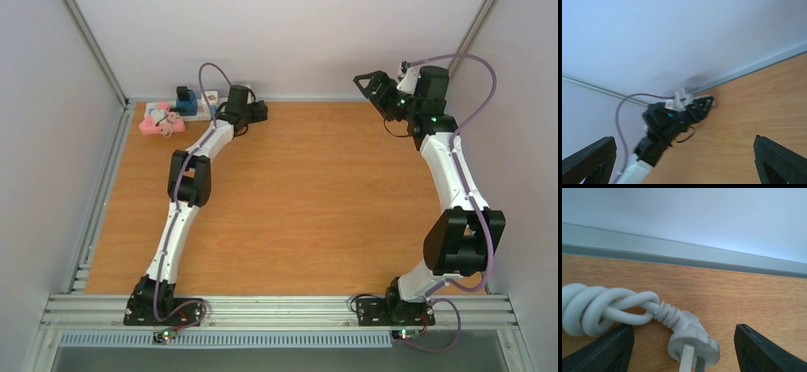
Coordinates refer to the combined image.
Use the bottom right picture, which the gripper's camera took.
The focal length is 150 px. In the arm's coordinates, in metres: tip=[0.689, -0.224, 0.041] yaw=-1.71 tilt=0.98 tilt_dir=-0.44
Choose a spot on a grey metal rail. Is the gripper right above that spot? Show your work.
Grey metal rail: pixel (684, 255)
Going straight down, the gripper lands at: (684, 331)
Error right in the image ~ 0.010 m
Error up in the image ~ 0.080 m
Image right, in the arm's axes = (cos(yaw), sin(yaw)) = (cos(-1.71), sin(-1.71)) = (-0.139, -0.990)
Image up, in the arm's axes = (-sin(yaw), cos(yaw)) = (0.990, -0.139)
Move = error right * image right + error up * image up = 0.010 * (-0.139, -0.990) + 0.080 * (0.990, -0.139) = (0.078, -0.021) m
Goal = tip + move = (0.689, -0.224) + (0.078, -0.021) = (0.767, -0.245) m
Length of the move = sqrt(0.078**2 + (-0.021)**2) = 0.081 m
Lined up (within 0.02 m)? 0.081 >= 0.02, so no
